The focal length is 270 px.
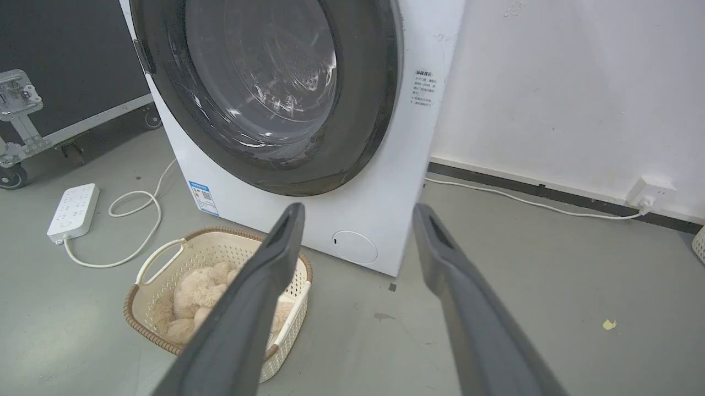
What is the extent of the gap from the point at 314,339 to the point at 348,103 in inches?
18.72

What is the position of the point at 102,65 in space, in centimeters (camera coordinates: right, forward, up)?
(-92.8, 96.9, 48.6)

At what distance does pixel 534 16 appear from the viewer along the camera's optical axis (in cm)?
67.6

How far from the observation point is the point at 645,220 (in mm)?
859

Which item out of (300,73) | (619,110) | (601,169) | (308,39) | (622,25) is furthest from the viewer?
(601,169)

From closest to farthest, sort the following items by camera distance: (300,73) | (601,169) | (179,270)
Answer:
(300,73) < (179,270) < (601,169)

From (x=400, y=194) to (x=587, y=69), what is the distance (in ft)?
2.194

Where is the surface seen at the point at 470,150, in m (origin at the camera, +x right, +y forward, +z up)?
(0.418, 0.949, 0.156)

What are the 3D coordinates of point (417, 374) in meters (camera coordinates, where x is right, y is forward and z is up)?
(0.129, 0.519, -0.349)

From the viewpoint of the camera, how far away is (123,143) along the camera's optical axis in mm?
1179

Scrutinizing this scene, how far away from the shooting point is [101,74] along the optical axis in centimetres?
97.0

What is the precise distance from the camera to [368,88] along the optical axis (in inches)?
14.45

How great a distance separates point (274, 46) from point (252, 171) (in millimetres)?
235

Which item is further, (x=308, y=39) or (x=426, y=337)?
(x=426, y=337)

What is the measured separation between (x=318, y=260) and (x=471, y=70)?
0.710 metres

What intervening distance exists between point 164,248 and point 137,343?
0.218 meters

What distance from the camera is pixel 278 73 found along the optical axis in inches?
19.28

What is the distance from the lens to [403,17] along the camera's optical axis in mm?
336

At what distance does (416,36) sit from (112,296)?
0.826 m

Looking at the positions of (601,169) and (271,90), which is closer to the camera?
(271,90)

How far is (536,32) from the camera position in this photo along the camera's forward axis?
694 millimetres

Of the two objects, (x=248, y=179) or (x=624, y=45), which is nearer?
(x=248, y=179)

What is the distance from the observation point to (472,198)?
0.951 m
